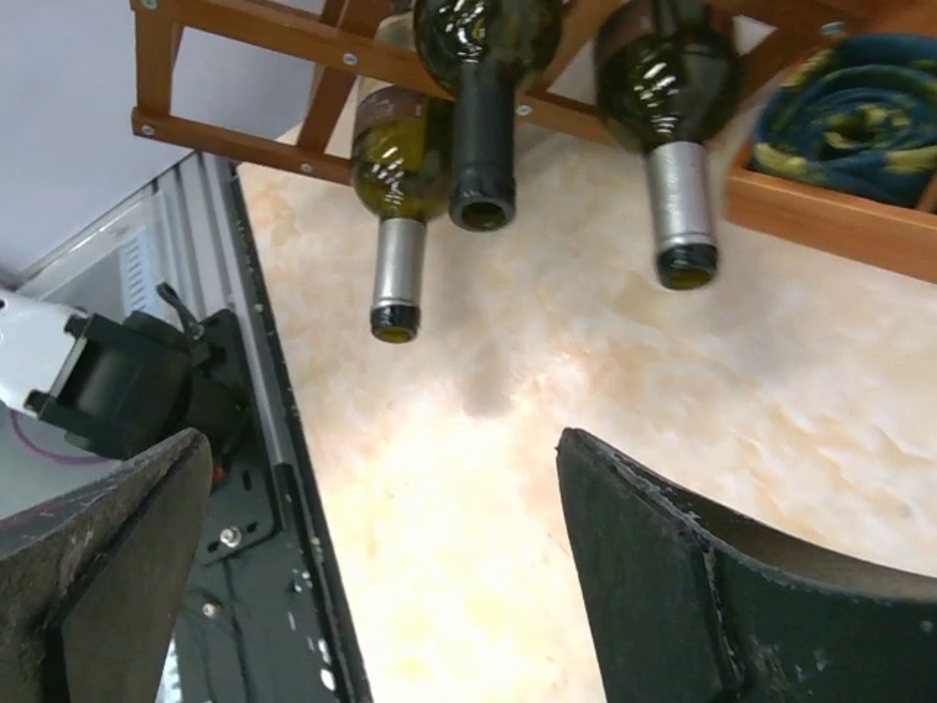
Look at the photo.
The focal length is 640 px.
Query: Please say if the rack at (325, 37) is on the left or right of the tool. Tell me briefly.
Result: Looks like left.
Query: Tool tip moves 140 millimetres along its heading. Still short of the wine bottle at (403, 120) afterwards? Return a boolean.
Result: True
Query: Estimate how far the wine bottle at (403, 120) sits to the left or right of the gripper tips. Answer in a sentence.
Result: That's 6 millimetres right.
